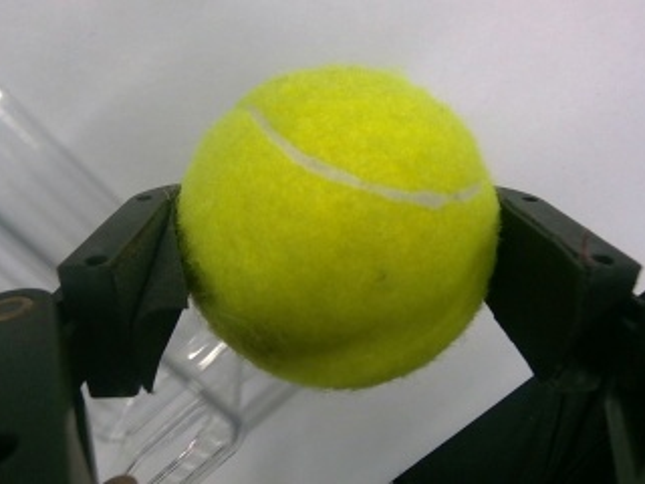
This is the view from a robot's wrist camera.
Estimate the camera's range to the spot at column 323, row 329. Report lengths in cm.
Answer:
About 7.9 cm
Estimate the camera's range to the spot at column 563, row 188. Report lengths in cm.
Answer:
About 20.8 cm
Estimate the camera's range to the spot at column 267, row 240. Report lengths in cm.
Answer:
About 7.7 cm
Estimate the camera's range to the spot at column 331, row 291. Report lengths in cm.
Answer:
About 7.6 cm
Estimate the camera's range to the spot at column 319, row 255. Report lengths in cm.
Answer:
About 7.5 cm
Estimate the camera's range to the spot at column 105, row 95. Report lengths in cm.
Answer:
About 17.3 cm
